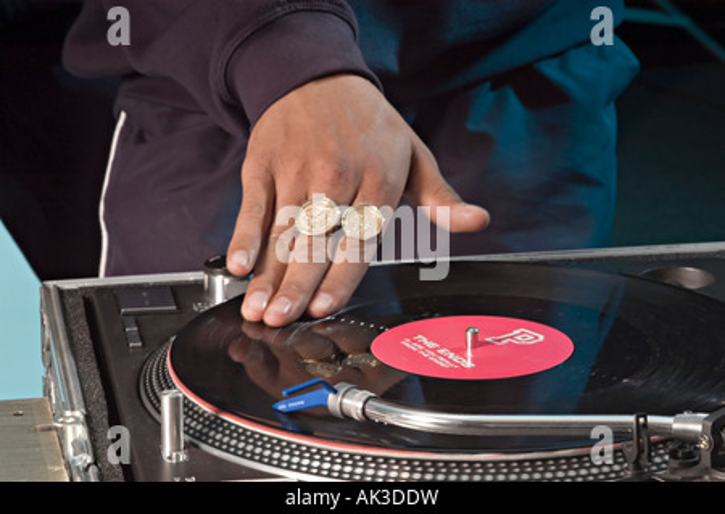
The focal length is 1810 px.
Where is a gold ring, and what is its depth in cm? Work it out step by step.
Location: (318, 216)
Edge pixels: (295, 224), (339, 208)
Size in the image = √((339 − 295)² + (224 − 208)²) = 47 px
True size ≈ 2.4 cm
Depth = focal length × true size / size in the image = 1810 × 2.4 / 47 = 92.4 cm
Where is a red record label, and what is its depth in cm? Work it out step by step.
Location: (474, 358)
Edge pixels: (371, 347), (572, 347)
Size in the image = 572 − 371 = 201 px
True size ≈ 9.5 cm
Depth = focal length × true size / size in the image = 1810 × 9.5 / 201 = 85.5 cm
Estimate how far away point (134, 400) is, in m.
0.812
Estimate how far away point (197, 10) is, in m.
1.060
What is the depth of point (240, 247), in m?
0.913
